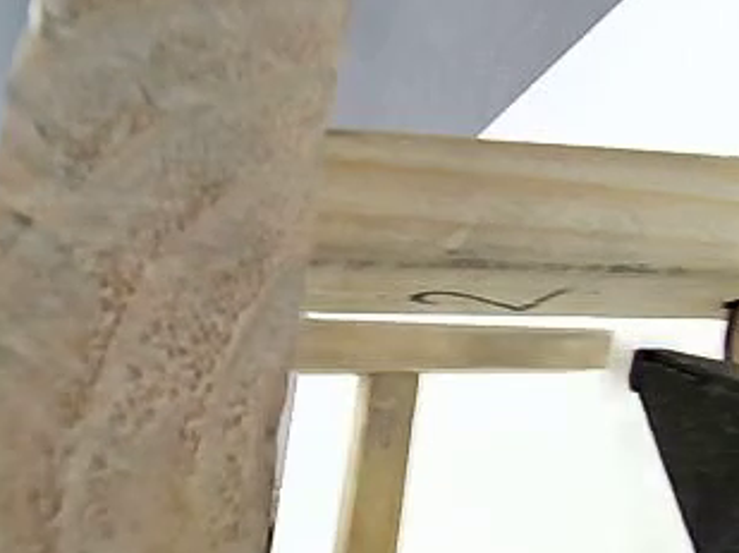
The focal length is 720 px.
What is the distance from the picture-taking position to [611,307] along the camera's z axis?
0.114 meters

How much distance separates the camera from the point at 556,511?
0.345 metres

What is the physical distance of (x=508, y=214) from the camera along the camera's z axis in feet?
0.295

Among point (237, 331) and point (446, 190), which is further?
point (446, 190)

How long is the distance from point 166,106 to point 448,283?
46 mm

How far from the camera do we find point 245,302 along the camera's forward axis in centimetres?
6.2

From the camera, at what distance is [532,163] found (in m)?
0.093

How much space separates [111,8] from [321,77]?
0.065ft

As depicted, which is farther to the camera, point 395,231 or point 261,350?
point 395,231

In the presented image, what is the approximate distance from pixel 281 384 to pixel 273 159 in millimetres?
20

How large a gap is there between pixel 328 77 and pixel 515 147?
3.1 cm

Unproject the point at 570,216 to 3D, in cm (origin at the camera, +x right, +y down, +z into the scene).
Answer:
(2.4, -0.7, 9.3)

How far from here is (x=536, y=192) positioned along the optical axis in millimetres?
92

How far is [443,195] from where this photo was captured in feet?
0.288

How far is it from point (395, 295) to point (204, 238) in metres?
0.046

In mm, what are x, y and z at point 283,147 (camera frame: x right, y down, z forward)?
(-8, -12, 67)

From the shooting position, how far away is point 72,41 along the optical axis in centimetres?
6.1

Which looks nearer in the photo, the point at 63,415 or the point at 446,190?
the point at 63,415

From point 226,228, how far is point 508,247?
3.9 centimetres

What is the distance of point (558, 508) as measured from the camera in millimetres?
344

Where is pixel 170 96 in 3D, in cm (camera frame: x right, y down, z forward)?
(-1.7, -1.6, 6.3)
